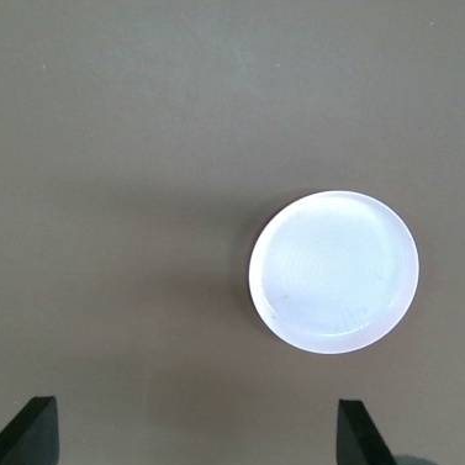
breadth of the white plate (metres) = 0.188
